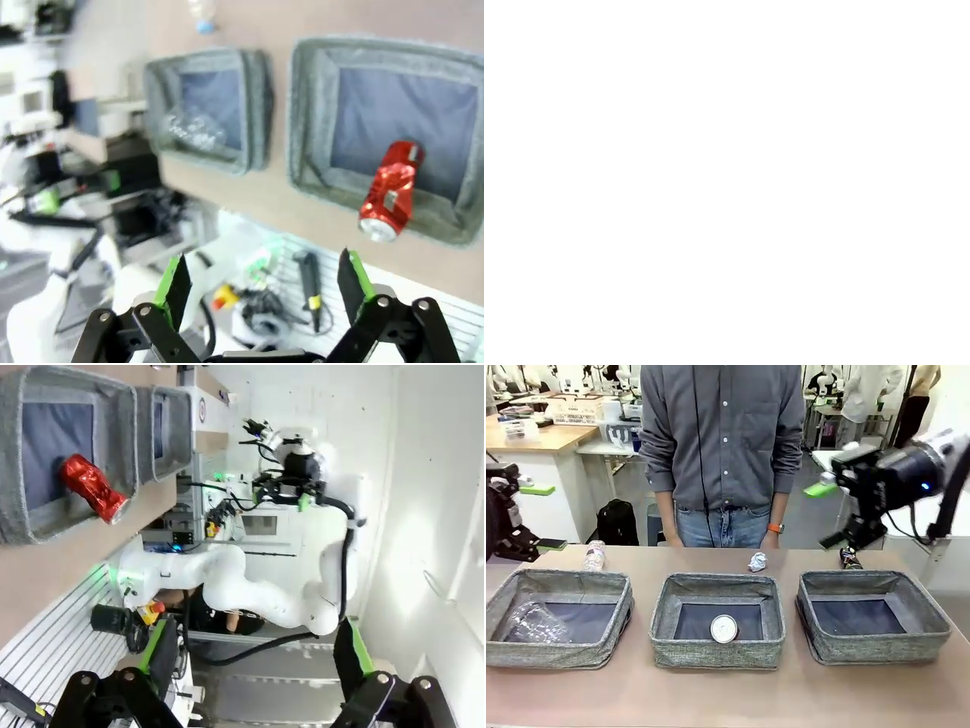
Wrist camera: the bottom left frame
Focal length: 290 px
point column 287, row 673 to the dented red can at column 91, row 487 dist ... 132.5 in
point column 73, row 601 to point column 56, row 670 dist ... 7.2 in
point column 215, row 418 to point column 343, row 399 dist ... 78.6 in
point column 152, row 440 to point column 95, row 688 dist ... 21.8 in
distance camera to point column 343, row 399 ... 126.4 in
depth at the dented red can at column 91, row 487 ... 14.9 in
